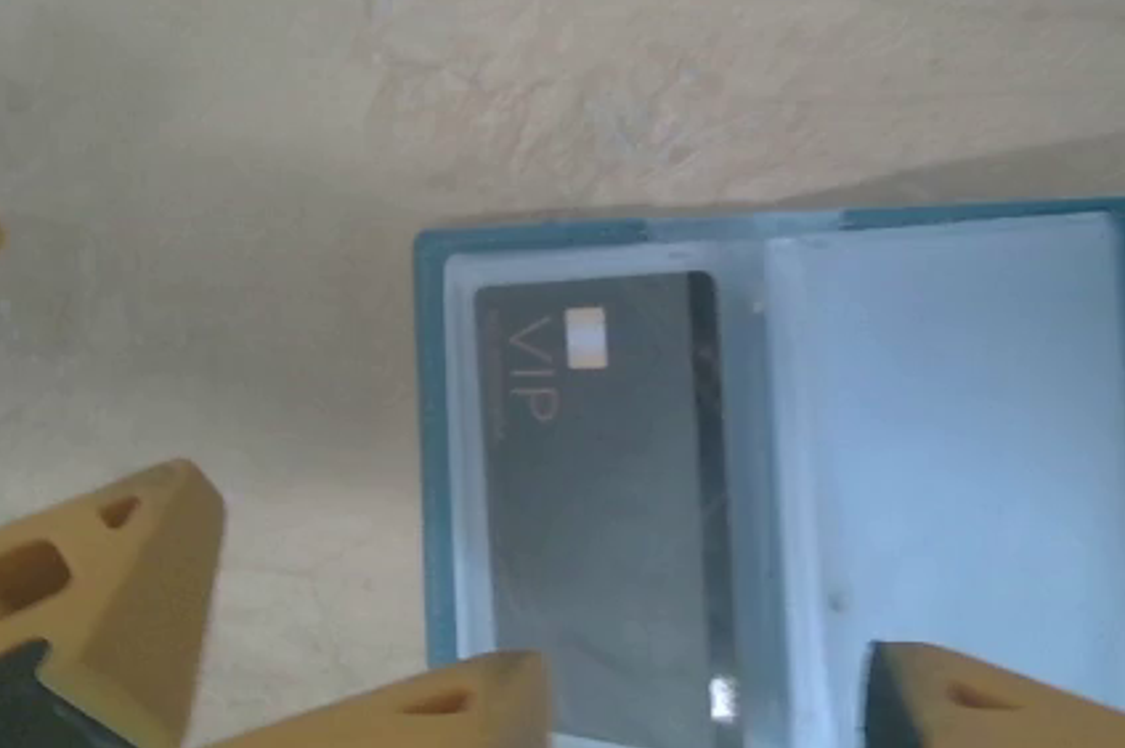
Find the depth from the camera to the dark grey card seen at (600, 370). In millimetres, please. 190 millimetres
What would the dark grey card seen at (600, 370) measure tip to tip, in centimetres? 8.5 centimetres
